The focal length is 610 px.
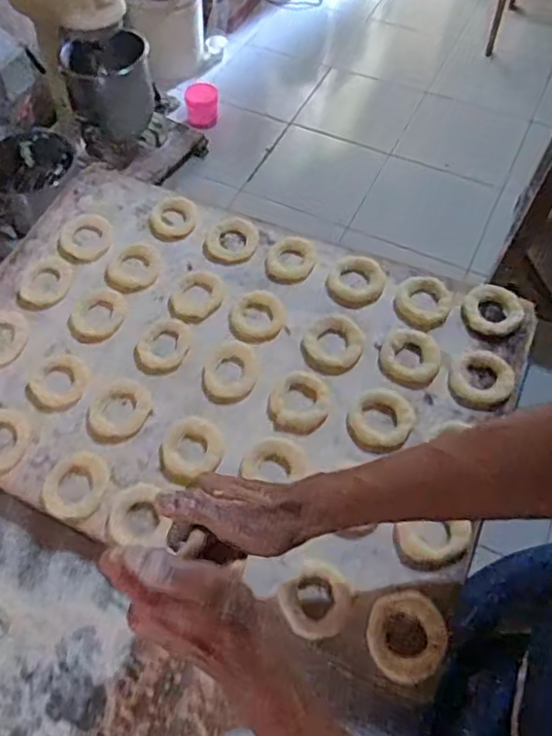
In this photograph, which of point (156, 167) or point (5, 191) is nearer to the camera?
point (5, 191)

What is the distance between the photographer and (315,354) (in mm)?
649

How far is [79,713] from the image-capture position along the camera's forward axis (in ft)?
1.681

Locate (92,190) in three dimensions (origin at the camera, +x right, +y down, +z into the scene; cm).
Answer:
(-24.3, -23.6, 77.9)

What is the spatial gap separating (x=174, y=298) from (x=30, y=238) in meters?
0.214

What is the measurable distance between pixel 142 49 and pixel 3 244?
2.423 ft

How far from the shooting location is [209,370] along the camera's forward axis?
2.109ft

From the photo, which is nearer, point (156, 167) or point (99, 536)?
point (99, 536)

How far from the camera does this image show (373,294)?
698 millimetres

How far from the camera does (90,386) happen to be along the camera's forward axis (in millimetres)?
627

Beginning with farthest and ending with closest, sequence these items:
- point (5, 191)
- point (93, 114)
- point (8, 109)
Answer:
1. point (93, 114)
2. point (5, 191)
3. point (8, 109)

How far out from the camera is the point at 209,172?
2144mm

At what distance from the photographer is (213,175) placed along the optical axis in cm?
214.8

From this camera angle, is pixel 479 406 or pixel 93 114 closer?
pixel 479 406

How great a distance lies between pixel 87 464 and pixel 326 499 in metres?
0.256

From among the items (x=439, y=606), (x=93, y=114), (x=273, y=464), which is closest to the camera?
(x=439, y=606)

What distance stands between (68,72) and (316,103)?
1.171 metres

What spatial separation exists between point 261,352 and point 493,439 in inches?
10.64

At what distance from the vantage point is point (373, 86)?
235.4 centimetres

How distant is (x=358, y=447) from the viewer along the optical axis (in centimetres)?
60.4

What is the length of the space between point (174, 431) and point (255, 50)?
8.060 feet

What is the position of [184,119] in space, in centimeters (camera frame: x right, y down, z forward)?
(-32.7, -88.6, 210.3)

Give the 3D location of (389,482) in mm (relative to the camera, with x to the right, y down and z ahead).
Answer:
(82, 83, 462)
